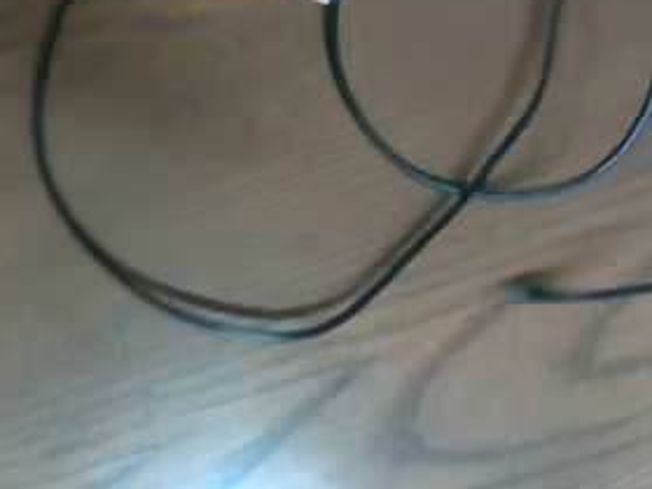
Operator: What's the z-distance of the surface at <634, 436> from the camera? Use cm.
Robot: about 40.1 cm
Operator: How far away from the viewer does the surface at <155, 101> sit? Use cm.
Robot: about 35.7 cm
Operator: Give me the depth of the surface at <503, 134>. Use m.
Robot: about 0.400 m
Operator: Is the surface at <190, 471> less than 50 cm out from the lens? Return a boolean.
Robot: true
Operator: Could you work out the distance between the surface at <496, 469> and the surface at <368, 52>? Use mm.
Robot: about 210 mm
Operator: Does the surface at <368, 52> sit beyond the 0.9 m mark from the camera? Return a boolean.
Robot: false
